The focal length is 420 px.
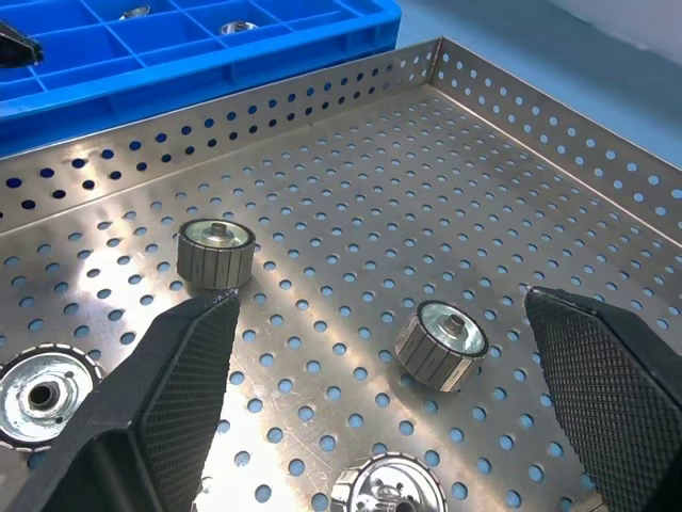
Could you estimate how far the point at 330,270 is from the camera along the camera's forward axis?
0.824ft

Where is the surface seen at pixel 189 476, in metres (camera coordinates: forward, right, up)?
(0.071, -0.025, -0.037)

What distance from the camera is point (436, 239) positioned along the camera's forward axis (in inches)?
10.97

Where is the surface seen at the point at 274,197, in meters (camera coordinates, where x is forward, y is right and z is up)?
(0.289, -0.042, 0.041)

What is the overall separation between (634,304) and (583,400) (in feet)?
0.76

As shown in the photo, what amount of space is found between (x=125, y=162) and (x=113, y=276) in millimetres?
78

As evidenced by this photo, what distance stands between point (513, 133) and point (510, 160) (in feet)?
0.11

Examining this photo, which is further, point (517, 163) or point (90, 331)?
point (517, 163)

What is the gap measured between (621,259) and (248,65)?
11.23 inches

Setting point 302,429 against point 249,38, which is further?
point 249,38

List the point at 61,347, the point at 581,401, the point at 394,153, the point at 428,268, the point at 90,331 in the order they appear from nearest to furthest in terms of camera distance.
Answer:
1. the point at 581,401
2. the point at 61,347
3. the point at 90,331
4. the point at 428,268
5. the point at 394,153

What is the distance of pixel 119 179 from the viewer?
268mm

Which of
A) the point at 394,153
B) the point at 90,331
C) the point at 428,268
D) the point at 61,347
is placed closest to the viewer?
the point at 61,347

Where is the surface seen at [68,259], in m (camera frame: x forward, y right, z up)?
(0.234, -0.149, -0.001)

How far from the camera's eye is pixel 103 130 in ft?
0.80

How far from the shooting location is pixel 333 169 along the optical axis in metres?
0.31

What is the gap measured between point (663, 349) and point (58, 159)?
0.28m

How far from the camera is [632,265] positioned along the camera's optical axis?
0.28m

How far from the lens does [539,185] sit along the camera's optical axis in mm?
329

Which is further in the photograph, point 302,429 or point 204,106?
point 204,106

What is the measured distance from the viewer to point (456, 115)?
1.246 feet

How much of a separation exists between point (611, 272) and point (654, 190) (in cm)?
7.7

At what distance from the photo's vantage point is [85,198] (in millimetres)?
261
